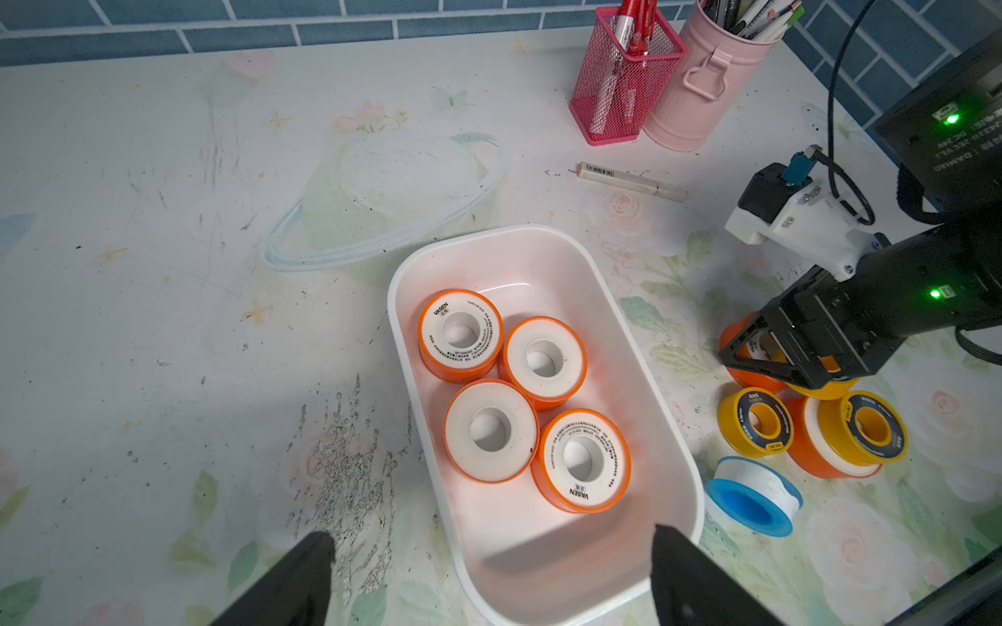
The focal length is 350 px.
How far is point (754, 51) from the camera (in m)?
0.342
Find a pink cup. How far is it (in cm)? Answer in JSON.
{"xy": [701, 93], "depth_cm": 37.2}
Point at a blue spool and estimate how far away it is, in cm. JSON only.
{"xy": [752, 497], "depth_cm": 24.9}
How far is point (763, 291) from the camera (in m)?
0.376
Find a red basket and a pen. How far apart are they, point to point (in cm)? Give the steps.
Red basket: at (622, 81), depth ≈ 37.3 cm
Pen: at (630, 180), depth ≈ 40.0 cm
Gap in the image plane ≈ 9.0 cm
Depth gap = 40.0 − 37.3 = 2.7 cm
Total distance = √(gap in the image plane² + depth gap²) = √(9.0² + 2.7²) = 9.4 cm
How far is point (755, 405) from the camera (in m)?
0.307
